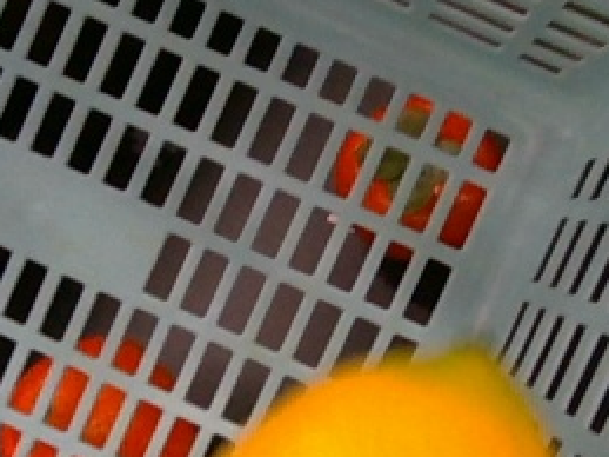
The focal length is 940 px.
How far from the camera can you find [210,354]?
1.082 feet

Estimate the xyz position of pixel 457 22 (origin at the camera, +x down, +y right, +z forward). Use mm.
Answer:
(-64, 48, 296)

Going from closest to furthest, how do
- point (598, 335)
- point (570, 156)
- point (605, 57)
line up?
point (598, 335)
point (605, 57)
point (570, 156)

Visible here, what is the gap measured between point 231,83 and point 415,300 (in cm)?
9.8

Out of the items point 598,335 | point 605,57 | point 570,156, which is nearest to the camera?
point 598,335

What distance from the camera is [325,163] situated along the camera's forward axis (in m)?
0.32

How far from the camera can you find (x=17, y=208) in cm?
32.3

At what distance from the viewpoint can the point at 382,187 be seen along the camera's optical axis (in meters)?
0.33

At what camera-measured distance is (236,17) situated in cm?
32.9

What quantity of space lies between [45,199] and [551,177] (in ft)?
0.57

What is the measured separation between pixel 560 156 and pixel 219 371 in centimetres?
13.8

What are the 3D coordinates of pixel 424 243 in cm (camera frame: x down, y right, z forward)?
(0.5, 4.1, 32.0)

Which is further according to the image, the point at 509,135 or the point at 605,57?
the point at 509,135

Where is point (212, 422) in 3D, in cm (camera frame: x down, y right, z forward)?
(6.7, -3.2, 32.3)

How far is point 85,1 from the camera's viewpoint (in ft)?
1.05

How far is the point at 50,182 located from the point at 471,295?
150 millimetres

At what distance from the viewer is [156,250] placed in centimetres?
32.3

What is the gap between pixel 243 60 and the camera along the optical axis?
0.32 m

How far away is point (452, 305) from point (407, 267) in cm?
2.0

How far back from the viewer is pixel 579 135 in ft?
1.02

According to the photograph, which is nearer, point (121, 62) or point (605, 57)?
point (605, 57)

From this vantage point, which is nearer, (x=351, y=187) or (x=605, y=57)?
(x=605, y=57)
